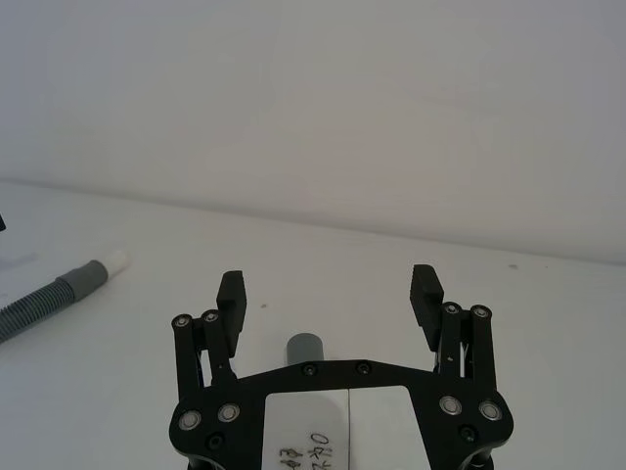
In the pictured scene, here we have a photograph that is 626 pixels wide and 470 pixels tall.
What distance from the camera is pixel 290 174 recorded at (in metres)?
0.485

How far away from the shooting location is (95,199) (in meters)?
0.530

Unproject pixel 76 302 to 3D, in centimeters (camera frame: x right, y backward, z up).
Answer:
(-22.7, -36.4, -6.4)

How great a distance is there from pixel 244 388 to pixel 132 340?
26.5 centimetres

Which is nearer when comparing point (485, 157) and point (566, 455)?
point (566, 455)

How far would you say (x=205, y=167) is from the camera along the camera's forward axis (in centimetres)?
50.4

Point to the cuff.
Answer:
(305,348)

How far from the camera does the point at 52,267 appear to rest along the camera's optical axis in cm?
41.0

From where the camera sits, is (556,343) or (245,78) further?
(245,78)

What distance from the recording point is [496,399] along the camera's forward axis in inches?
4.28

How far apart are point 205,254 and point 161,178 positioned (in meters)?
0.154

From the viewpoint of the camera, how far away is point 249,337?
34.3 cm

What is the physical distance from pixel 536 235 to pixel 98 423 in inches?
18.73

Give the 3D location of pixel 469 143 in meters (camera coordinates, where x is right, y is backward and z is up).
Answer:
(0.166, -0.413, 0.099)

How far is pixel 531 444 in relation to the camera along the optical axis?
0.879 ft

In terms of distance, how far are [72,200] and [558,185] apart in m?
0.607

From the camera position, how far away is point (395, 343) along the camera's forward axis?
0.343 m

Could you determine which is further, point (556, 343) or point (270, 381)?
point (556, 343)
